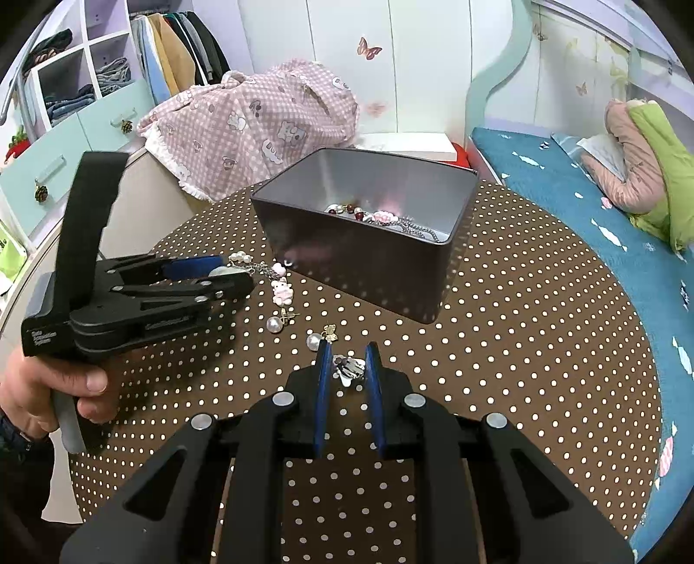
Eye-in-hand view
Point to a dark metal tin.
(360, 277)
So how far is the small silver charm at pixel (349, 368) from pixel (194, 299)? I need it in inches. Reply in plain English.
The Euclidean distance from the small silver charm at pixel (349, 368) to pixel (194, 299) measures 3.9 in.
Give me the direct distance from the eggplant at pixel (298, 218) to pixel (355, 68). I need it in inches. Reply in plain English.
This photo doesn't show any eggplant.
